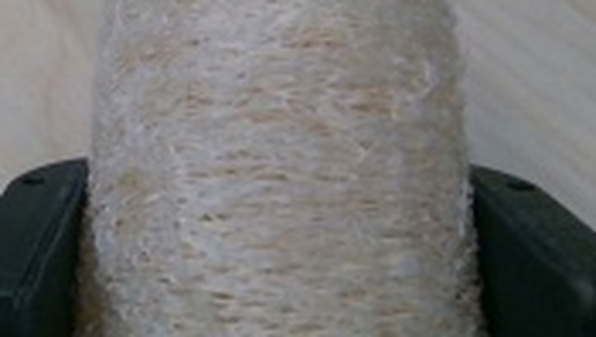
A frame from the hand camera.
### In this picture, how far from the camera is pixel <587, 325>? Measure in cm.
approx. 6.9 cm

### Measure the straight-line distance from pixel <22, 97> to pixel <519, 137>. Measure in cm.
approx. 10.7 cm

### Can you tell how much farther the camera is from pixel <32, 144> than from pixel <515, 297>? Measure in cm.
approx. 7.3 cm

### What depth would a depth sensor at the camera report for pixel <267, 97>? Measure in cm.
approx. 6.3 cm

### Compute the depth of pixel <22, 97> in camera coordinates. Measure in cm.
approx. 15.5 cm

